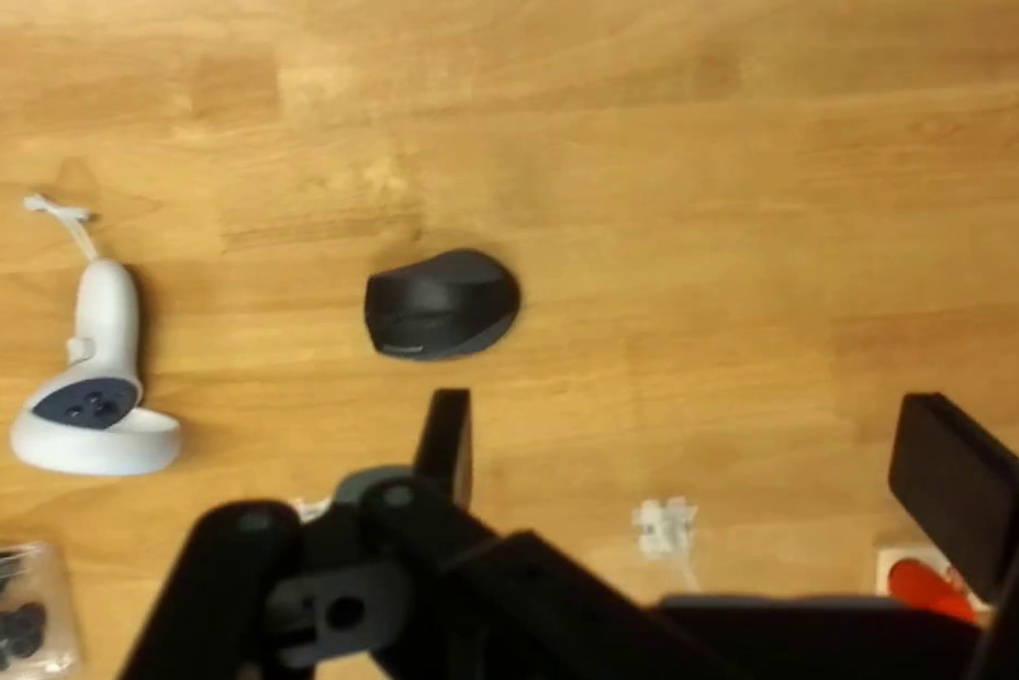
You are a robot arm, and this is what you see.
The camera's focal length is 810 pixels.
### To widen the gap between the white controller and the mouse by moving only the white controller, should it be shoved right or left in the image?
Left

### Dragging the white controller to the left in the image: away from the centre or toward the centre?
Away from the centre

